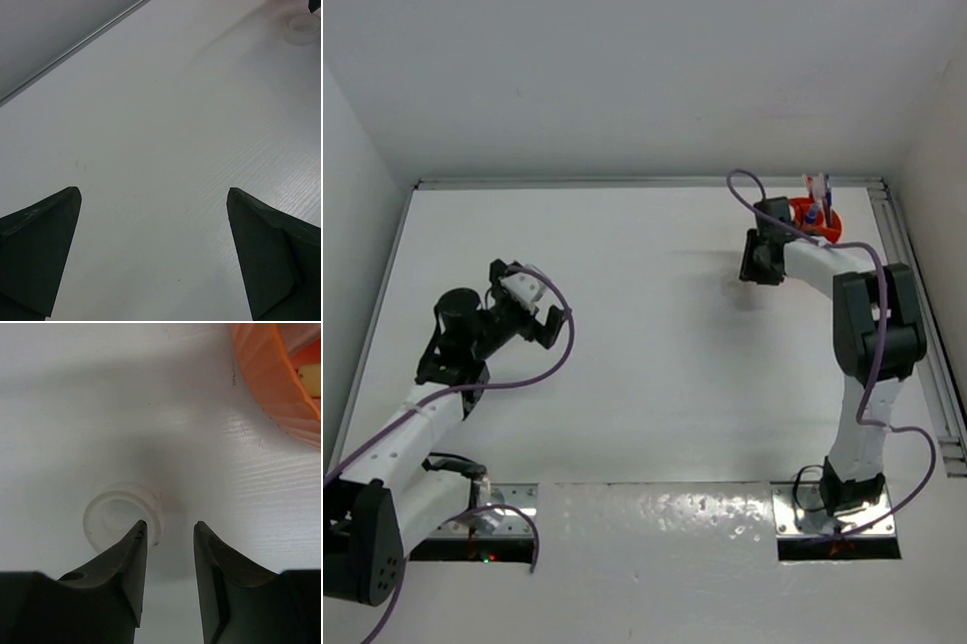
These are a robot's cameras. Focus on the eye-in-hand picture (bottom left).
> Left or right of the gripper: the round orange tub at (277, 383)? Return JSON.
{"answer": "right"}
